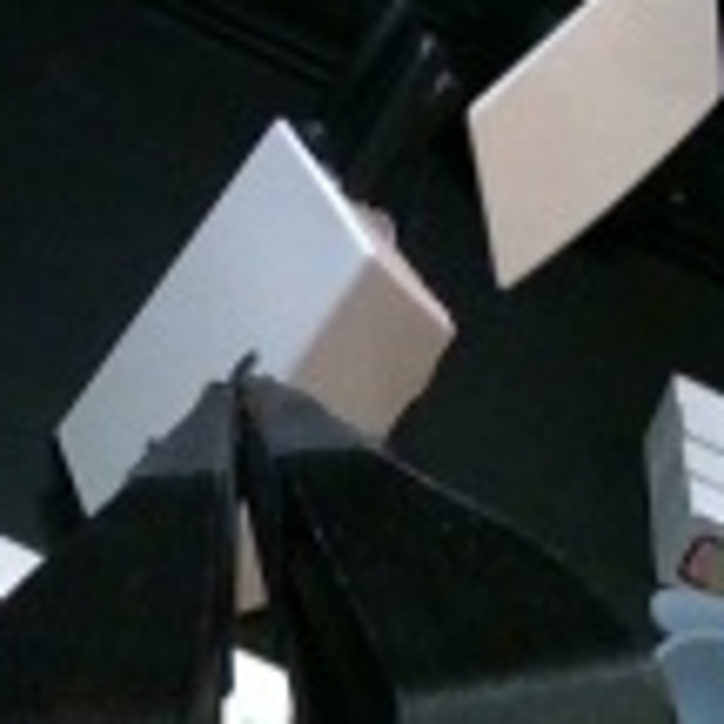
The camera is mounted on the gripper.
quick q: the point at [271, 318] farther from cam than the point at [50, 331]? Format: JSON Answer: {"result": false}
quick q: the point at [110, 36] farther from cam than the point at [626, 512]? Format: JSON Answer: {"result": true}
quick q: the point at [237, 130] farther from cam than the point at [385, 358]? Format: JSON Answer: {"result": true}
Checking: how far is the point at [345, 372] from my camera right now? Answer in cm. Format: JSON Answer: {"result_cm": 36.8}
